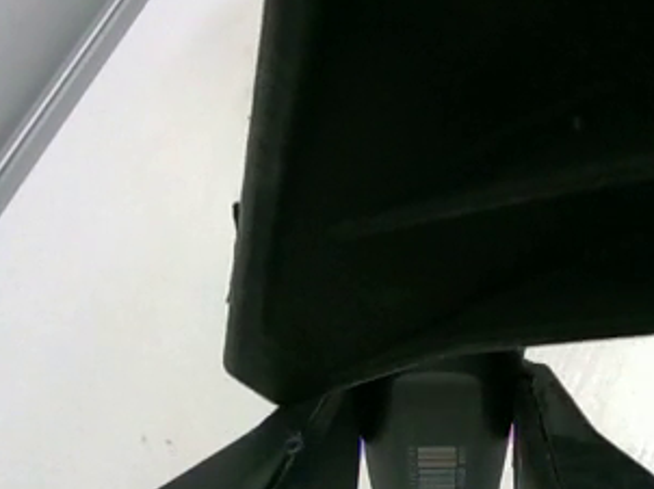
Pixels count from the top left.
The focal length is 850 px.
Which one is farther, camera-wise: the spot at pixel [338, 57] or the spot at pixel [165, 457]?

spot at pixel [165, 457]

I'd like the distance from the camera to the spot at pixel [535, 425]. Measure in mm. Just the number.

106

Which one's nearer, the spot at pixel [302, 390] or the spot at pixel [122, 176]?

spot at pixel [302, 390]

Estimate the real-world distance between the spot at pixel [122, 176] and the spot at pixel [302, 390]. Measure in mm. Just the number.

471

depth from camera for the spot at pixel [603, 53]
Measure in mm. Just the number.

68

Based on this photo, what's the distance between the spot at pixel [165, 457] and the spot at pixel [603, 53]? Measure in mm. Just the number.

431

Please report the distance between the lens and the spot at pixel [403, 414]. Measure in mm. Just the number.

131

